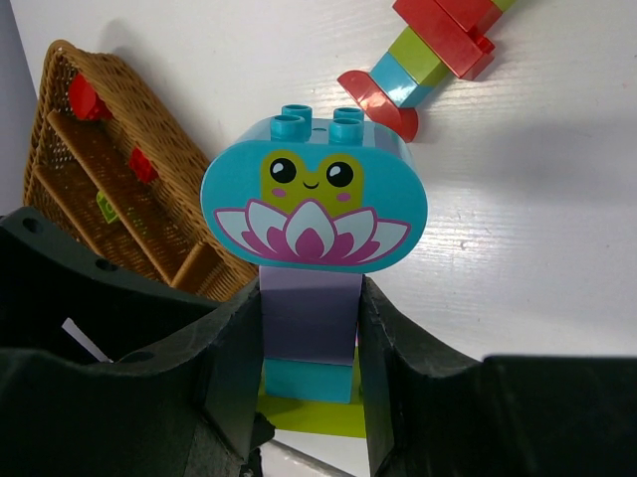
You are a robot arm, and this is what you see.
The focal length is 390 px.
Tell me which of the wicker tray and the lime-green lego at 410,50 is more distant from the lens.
the wicker tray
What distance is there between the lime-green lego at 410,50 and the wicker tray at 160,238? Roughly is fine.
32 cm
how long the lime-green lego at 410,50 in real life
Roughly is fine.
4 cm
